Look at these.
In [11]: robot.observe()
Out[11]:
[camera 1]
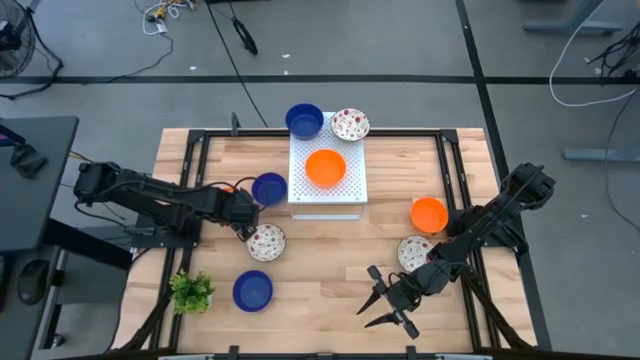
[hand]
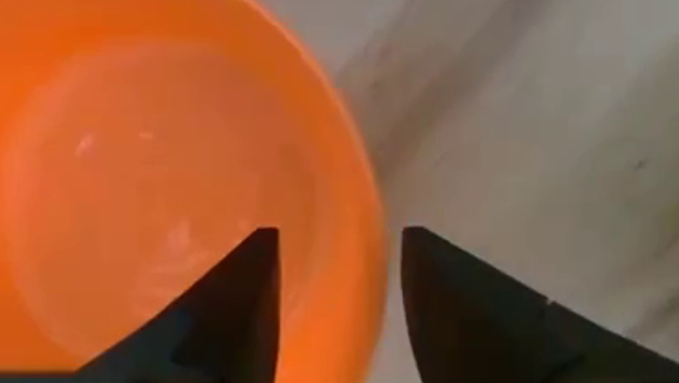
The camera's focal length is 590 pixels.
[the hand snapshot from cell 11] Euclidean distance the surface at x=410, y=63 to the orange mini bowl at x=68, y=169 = 9.2 centimeters
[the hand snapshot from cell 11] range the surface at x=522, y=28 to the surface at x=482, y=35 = 1.0 centimeters
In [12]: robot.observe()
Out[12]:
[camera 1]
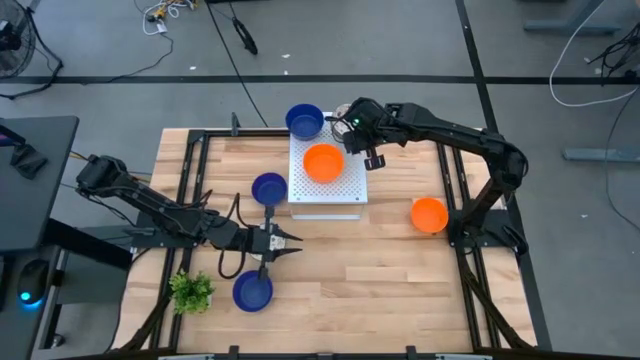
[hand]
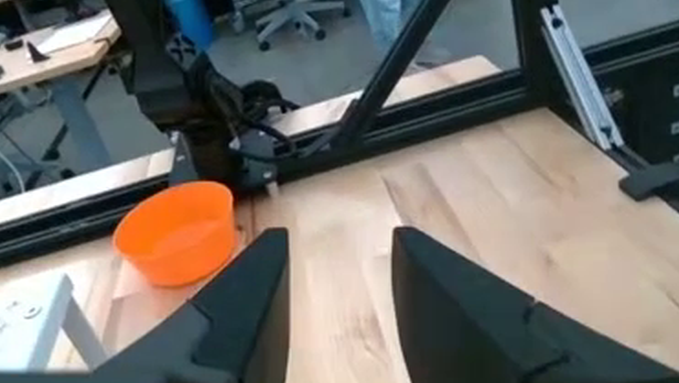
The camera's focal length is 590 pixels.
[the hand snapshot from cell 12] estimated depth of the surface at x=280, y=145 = 67.5 centimeters
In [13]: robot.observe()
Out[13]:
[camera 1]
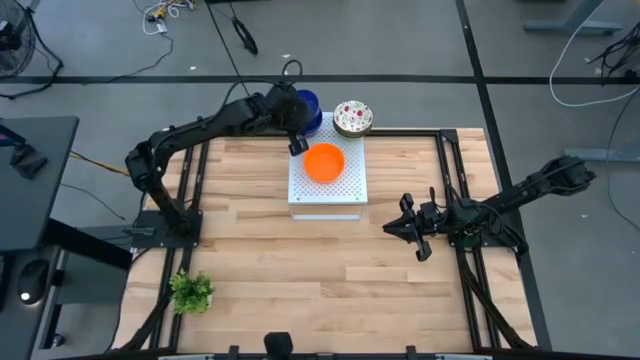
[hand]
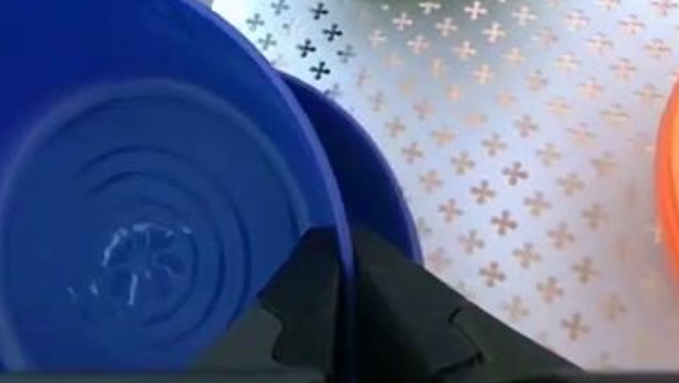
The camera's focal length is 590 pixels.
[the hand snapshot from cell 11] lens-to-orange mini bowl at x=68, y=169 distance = 14.9 centimeters
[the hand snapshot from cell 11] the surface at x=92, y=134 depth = 14.7 centimeters
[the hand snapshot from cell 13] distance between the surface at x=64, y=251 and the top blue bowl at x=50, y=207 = 1.2 centimeters
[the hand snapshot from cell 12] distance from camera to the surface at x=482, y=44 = 289.6 centimeters
